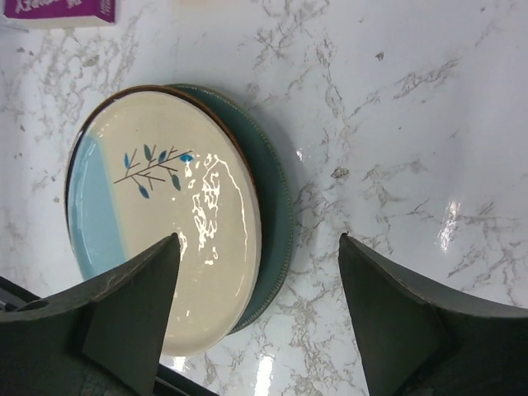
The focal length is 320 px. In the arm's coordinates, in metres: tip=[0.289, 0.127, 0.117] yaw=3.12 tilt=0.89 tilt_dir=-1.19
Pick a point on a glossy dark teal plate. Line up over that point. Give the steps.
Glossy dark teal plate: pixel (276, 207)
Spot straight below the gripper: (321, 216)
Gap right in the image ≈ -0.027 m
Gap up in the image ≈ 0.008 m
Image right, in the arm's axes = (cos(yaw), sin(yaw)) = (cos(3.12), sin(3.12)) = (-1.000, 0.022)
Image up, in the arm's axes = (-sin(yaw), cos(yaw)) = (-0.022, -1.000)
Move = gap right × image right + gap up × image up = -0.027 × (-1.000, 0.022) + 0.008 × (-0.022, -1.000) = (0.027, -0.009) m
Target = tip + move = (0.289, 0.127) + (0.027, -0.009) = (0.316, 0.118) m
Distance to move = √(0.027² + (-0.009)²) = 0.028 m
Lined up already (within 0.02 m)? 0.028 ≥ 0.02, so no
